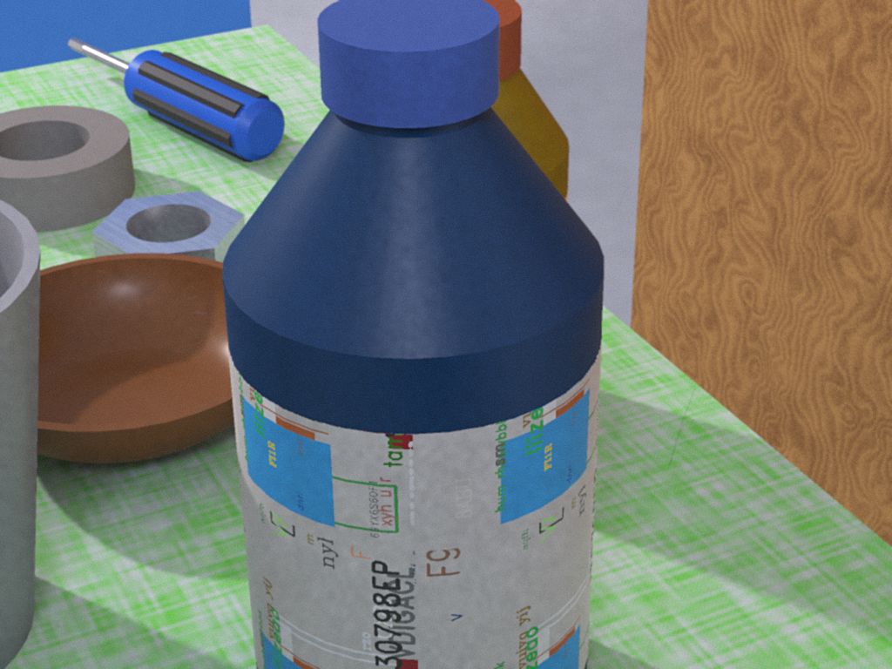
Tell me the distance between the camera and the bottle seen at [415, 368]. (Unit: millimetres) 274 mm
Checking: how far is point [503, 361] from my camera right now? (Unit: millimetres) 278 mm
Camera distance of the bowl seen at [131, 357]? (Unit: millimetres) 463 mm
I need to know: is point [175, 72] nearer the camera than point [299, 288] is? True or false? False
Need depth of the screwdriver seen at [198, 101] from the camera. (Unit: millimetres) 581 mm
Pick the farther one: point [280, 465] or point [158, 542]. Point [158, 542]
